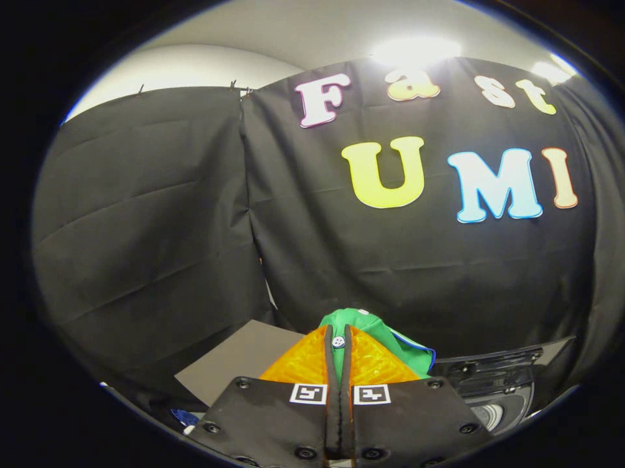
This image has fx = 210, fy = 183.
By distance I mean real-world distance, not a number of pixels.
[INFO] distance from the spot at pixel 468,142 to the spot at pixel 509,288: 70 cm
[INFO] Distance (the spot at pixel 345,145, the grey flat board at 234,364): 92 cm
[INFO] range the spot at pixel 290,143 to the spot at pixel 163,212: 63 cm
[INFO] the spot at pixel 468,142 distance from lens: 57 cm
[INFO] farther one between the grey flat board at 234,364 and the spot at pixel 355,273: the spot at pixel 355,273
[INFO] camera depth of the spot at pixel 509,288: 56 cm
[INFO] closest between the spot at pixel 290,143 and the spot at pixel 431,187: the spot at pixel 431,187
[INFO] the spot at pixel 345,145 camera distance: 80 cm
